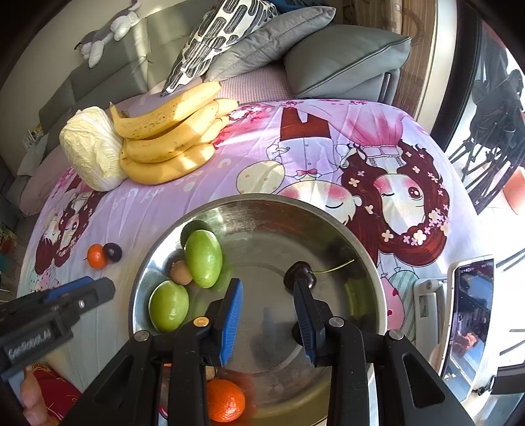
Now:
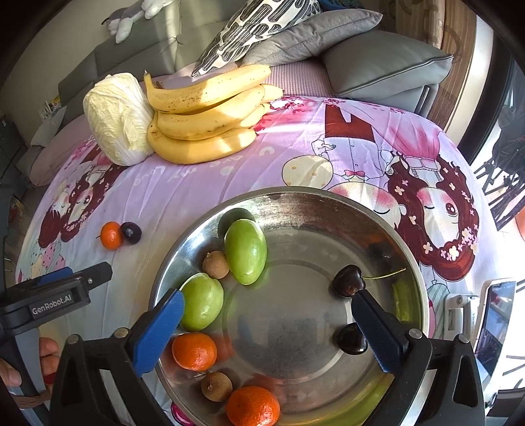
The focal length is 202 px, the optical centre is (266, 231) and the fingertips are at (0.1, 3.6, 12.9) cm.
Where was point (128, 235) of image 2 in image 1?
[110, 254]
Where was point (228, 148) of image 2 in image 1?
[190, 165]
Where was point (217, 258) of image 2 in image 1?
[180, 266]
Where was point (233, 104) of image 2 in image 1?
[189, 124]
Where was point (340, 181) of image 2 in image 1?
[291, 182]
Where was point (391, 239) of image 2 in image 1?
[338, 232]
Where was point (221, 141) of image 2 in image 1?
[183, 159]
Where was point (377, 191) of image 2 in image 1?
[329, 187]
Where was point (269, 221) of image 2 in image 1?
[225, 228]
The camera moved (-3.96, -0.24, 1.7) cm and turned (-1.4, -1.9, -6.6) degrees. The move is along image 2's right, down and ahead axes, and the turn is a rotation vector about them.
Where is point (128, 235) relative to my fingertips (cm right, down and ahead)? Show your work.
Same point in image 1: (110, 254)
Lens distortion: too large to triangulate
Depth: about 20.2 cm
Right of the camera: about -16.7 cm
Down from the camera: about 0.5 cm
From the fingertips = (right, down, depth) - fingertips = (-16.7, 0.5, 20.2) - (0.1, 3.6, 12.9) = (-16.8, -3.1, 7.3) cm
Between the fingers? no
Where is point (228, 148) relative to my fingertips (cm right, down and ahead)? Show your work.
Same point in image 1: (190, 165)
Lens distortion: too large to triangulate
Depth: about 25.9 cm
Right of the camera: about -5.2 cm
Down from the camera: about -11.5 cm
From the fingertips = (right, down, depth) - fingertips = (-5.2, -11.5, 25.9) - (0.1, 3.6, 12.9) = (-5.3, -15.1, 13.0) cm
Between the fingers? no
